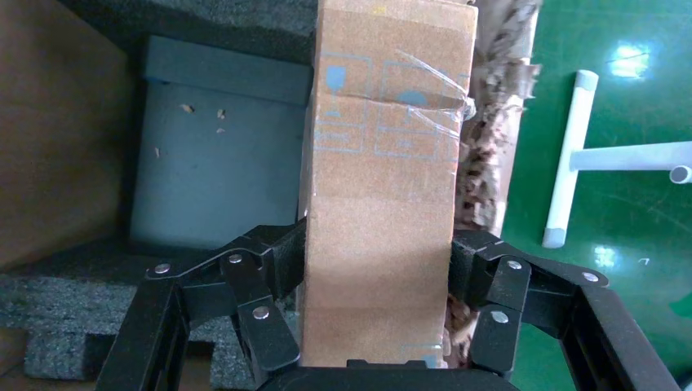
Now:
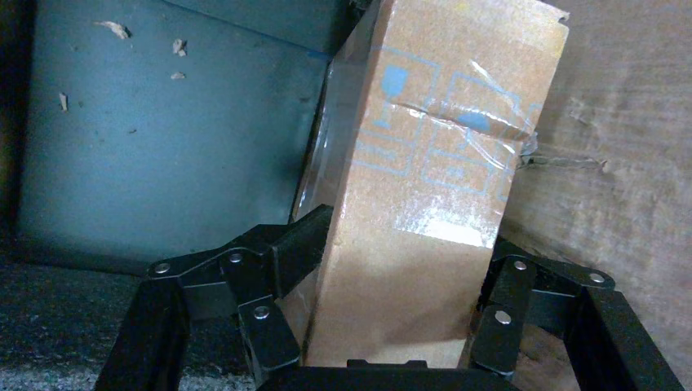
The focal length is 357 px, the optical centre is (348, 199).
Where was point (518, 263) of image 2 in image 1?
on the gripper
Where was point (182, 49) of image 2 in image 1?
[223, 114]
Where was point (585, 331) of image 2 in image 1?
on the gripper
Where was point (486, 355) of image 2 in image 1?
on the gripper
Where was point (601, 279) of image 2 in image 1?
on the gripper
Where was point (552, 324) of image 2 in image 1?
on the gripper
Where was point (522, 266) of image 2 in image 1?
on the gripper
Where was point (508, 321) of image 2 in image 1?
on the gripper
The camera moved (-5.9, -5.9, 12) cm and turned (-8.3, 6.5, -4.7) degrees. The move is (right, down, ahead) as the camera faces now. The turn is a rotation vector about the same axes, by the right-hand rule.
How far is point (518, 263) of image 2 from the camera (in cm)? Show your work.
Match in image 1: it moves with the camera, so can't triangulate
Depth ≈ 11.3 cm
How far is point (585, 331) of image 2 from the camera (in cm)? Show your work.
Match in image 1: it moves with the camera, so can't triangulate
Depth ≈ 9.7 cm
